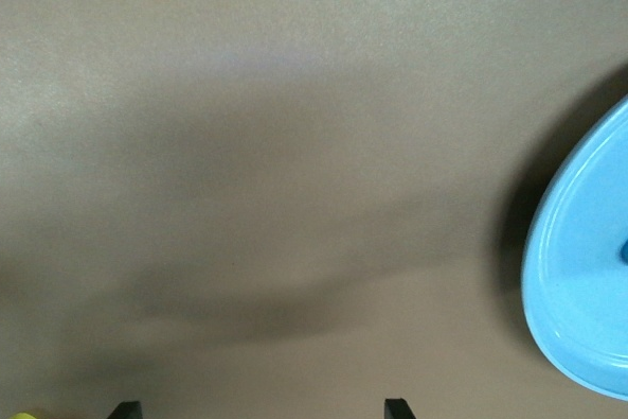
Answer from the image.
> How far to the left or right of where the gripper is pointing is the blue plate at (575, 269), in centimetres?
right 16.0cm
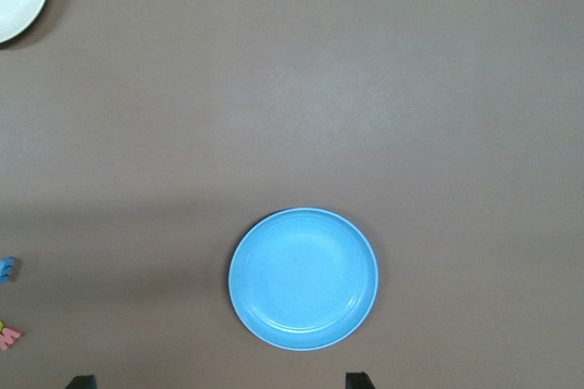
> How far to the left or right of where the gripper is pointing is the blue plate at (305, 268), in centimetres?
right 8.9cm
